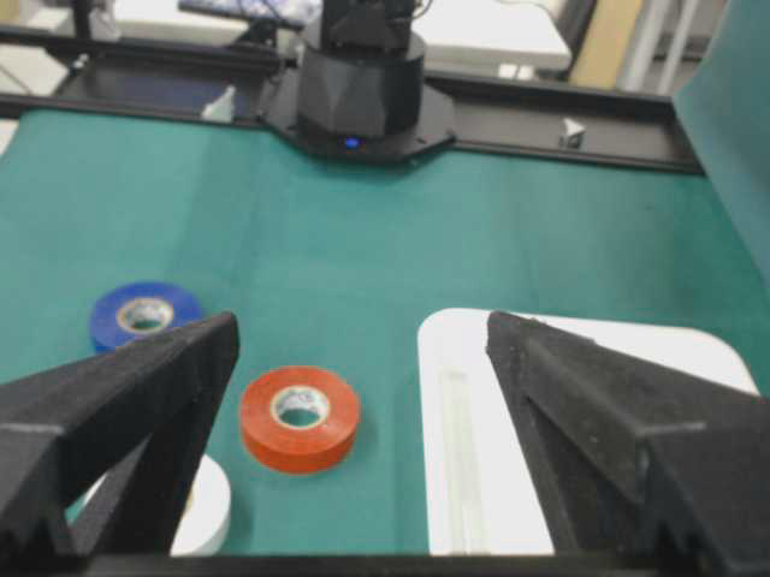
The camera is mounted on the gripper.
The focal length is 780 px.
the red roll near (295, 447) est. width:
7 cm.
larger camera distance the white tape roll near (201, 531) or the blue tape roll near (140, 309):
The blue tape roll.
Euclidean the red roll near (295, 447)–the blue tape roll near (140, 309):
16 cm.
